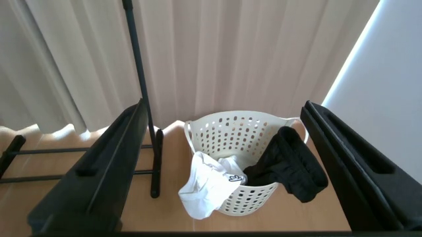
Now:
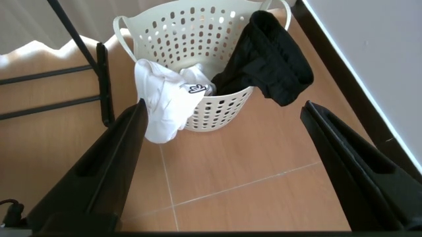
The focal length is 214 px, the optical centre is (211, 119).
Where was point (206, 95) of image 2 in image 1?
[241, 184]
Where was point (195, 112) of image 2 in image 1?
[230, 197]
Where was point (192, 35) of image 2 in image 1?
[232, 134]
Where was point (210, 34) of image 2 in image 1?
[246, 135]
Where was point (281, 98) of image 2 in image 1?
[301, 195]
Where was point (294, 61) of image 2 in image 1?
[311, 167]
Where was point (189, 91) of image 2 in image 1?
[229, 180]
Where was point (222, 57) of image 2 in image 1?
[254, 153]
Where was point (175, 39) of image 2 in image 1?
[219, 135]
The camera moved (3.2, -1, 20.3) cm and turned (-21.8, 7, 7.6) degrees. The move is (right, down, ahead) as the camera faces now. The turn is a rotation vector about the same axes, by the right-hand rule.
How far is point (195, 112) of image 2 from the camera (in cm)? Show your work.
Match in image 1: (230, 197)
Lens distortion: small
Without the rotation = (230, 197) rotated by (21.8, -7, -7.6) degrees = (207, 111)
Disparity in x = 207 - 195 = 12 px
Pixels from centre = 207 - 211 = -4 px
Depth = (focal length * move right - pixels from centre * move ahead) / disparity = (214 * 3.2 - (-4) * 20.3) / 12 = (684.8 - (-81.2)) / 12 = 766 / 12 = 63.8 cm
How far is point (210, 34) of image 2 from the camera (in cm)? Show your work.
Match in image 1: (246, 135)
Lens distortion: small
Without the rotation = (246, 135) rotated by (21.8, -7, -7.6) degrees = (217, 49)
Disparity in y = 49 - 34 = 15 px
Pixels from centre = 49 - 119 = -70 px
Depth = (focal length * move down - pixels from centre * move ahead) / disparity = (214 * (-1) - (-70) * 20.3) / 15 = (-214 - (-1421)) / 15 = 1207 / 15 = 80.5 cm
